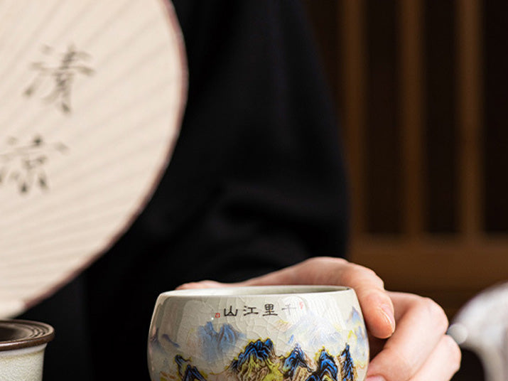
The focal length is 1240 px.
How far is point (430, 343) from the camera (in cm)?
59.5
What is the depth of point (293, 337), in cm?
50.3
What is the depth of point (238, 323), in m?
0.502
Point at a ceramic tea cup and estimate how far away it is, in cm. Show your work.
Position in the image: (258, 356)
Endpoints: (148, 358), (367, 354)
Apparent size = √((367 - 148)² + (358 - 354)²) = 219 px
Real size ≈ 9.0 cm
Distance = focal length × real size / apparent size = 1240 × 9.0 / 219 = 51.0 cm
